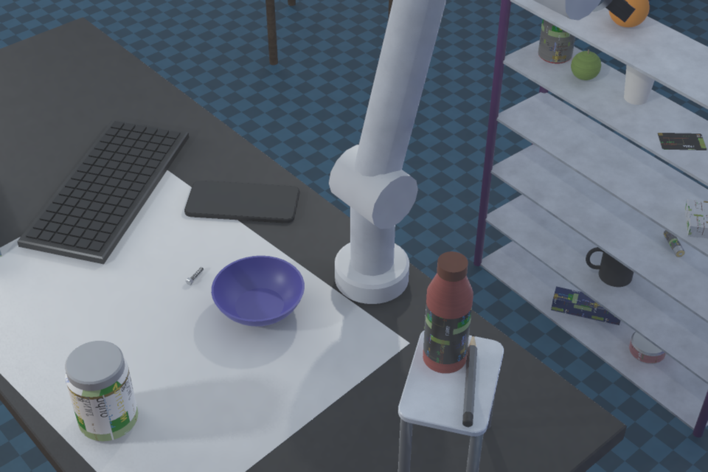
Work out how far the jar @ (101, 391) is from point (451, 376).
[A] 1.3 ft [B] 0.9 ft
[A] 1.3 ft
Estimate the distance between the camera and the bottle @ (448, 315).
[A] 1.9 ft [B] 3.4 ft [C] 1.1 ft
[B] 3.4 ft
How much distance separates the camera from the bowl @ (257, 290)?
[A] 1.3 ft [B] 0.7 ft [C] 4.5 ft [D] 2.4 ft
[C] 4.5 ft
need distance the bowl @ (257, 290) to the keyboard @ (104, 192)
[A] 1.9 ft [B] 1.0 ft
[B] 1.0 ft
